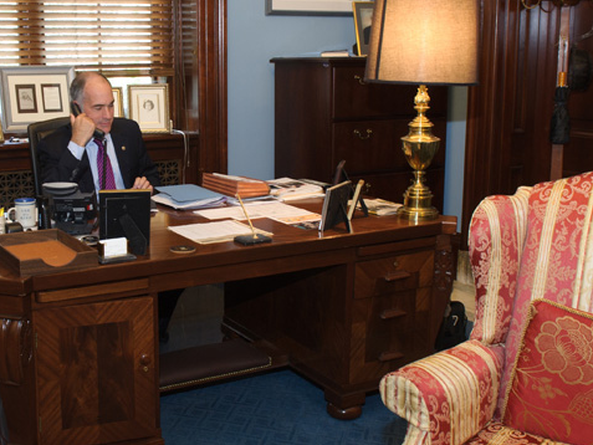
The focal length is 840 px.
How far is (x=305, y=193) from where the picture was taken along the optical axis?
3482mm

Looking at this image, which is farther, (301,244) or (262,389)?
(262,389)

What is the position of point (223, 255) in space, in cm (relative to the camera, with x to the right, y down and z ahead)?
(-23, 10, 266)

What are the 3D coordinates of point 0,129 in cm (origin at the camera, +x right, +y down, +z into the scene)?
(-154, -48, 419)

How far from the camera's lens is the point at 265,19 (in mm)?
4900

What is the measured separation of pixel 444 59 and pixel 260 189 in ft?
2.98

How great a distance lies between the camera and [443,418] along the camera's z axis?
6.63 ft

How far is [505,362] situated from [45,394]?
1.31 metres

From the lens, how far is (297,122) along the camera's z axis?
15.7 ft

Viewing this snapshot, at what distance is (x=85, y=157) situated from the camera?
3520 millimetres

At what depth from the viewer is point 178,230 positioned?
2.86 m

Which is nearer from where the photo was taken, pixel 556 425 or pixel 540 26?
pixel 556 425

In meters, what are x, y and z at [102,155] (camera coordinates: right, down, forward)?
(-0.85, -0.29, 3.60)

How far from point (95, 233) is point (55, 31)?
2.06 m

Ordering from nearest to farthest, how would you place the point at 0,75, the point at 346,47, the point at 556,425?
the point at 556,425 → the point at 0,75 → the point at 346,47

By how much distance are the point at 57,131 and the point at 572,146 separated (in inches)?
109

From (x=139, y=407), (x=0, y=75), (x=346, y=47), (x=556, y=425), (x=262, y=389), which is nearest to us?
(x=556, y=425)

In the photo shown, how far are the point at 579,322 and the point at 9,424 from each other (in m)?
1.62

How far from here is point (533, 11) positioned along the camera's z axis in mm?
4791

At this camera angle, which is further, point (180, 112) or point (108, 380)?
point (180, 112)

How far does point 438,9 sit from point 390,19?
0.16 meters

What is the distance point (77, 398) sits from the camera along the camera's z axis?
2499 millimetres

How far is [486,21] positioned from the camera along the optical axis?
4.76 metres
